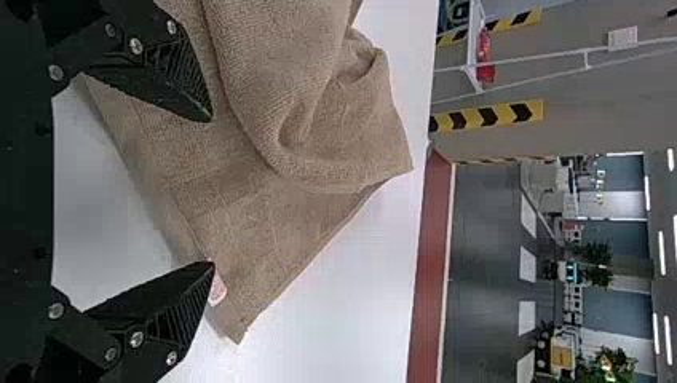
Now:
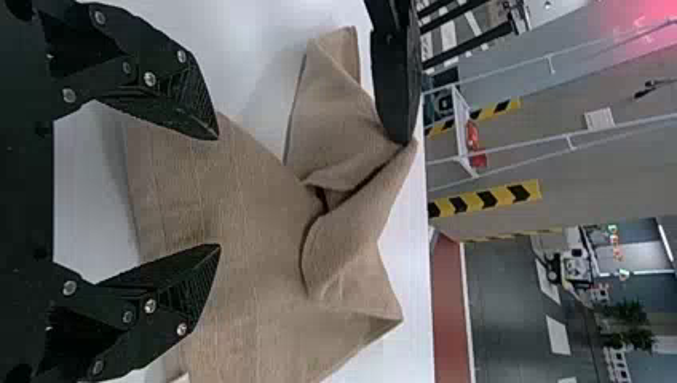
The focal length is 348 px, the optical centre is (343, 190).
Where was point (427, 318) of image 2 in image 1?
[419, 165]
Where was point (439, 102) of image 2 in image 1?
[454, 10]
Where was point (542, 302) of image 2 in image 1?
[519, 232]
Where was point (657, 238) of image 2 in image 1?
[640, 188]
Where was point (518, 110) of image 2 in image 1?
[537, 24]
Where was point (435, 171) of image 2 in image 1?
[440, 81]
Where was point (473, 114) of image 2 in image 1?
[489, 24]
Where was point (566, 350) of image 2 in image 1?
[531, 278]
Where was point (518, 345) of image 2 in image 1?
[490, 267]
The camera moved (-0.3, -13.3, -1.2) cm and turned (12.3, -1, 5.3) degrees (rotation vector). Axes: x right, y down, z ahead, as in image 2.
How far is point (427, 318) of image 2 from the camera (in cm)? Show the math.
Same point in image 1: (419, 165)
Lens distortion: small
Without the rotation = (419, 165) rotated by (-12.3, 1, -5.3) degrees = (427, 233)
Shift in y = 233 - 318 = -85 px
Pixels from centre = 233 - 190 = 43 px
Depth = (focal length * move down - pixels from centre * move ahead) / shift = (348 * (-13.3) - 43 * (-1.2)) / (-85) = (-4628.4 - (-51.6)) / (-85) = -4576.8 / (-85) = 53.8 cm
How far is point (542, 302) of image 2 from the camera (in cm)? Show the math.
Same point in image 1: (519, 232)
Lens distortion: small
Without the rotation = (519, 232) rotated by (-12.3, 1, -5.3) degrees = (542, 294)
Shift in y = 294 - 302 = -8 px, too small to triangulate
Depth ~ 570.6 cm
